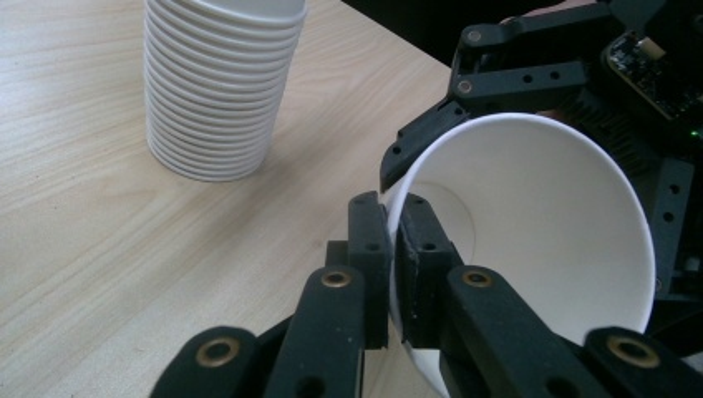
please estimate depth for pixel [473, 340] 6.0 cm.
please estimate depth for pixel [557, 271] 13.4 cm.
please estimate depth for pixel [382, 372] 17.6 cm.
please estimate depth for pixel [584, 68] 13.2 cm.
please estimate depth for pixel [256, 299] 17.7 cm.
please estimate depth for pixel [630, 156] 13.1 cm.
